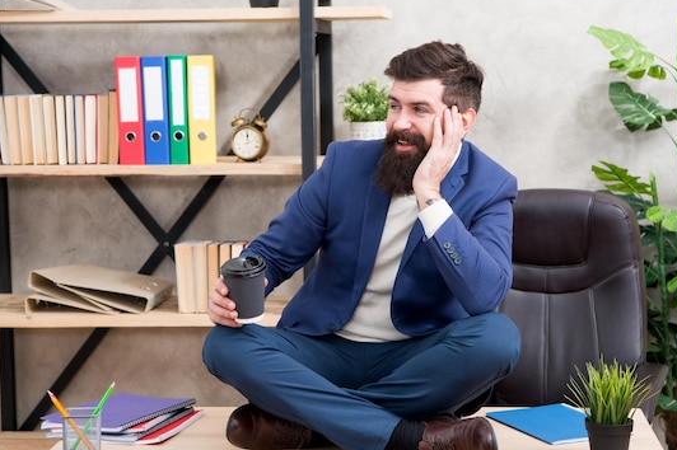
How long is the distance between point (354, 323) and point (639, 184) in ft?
3.29

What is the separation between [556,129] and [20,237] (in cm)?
175

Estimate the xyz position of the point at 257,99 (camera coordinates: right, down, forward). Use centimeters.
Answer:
(-25, -39, 333)

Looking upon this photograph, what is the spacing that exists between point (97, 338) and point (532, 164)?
1.50 metres

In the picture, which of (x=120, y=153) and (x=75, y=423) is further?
(x=120, y=153)

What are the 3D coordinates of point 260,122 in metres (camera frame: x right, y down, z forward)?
(-0.23, -0.30, 3.11)

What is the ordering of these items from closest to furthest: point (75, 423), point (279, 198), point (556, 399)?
point (75, 423) → point (556, 399) → point (279, 198)

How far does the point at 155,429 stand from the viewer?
2.43 metres

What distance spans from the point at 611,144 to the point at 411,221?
1.00 m

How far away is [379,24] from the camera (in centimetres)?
325

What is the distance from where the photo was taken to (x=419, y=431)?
2214mm

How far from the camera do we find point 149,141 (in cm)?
305

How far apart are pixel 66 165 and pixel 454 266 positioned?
1343 millimetres

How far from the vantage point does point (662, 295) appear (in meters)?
3.02

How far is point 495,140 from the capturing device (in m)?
3.28

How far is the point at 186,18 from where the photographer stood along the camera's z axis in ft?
9.80

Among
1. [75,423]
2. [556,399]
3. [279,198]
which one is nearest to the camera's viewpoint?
[75,423]

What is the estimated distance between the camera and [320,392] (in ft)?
7.30

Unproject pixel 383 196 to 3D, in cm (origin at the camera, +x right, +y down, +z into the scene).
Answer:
(11, -7, 252)

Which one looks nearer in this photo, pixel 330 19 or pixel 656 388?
pixel 656 388

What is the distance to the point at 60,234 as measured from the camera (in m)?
3.46

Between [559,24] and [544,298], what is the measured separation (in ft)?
2.88

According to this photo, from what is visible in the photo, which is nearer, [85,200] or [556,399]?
[556,399]
